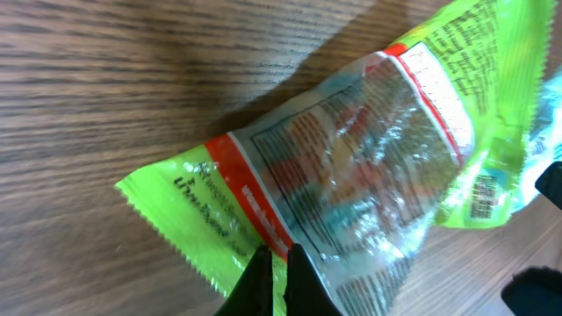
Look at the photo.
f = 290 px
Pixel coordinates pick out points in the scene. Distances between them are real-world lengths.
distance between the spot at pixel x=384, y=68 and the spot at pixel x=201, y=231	0.086 metres
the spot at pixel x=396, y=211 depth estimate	0.109 metres
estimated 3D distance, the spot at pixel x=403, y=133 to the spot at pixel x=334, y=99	0.028 metres
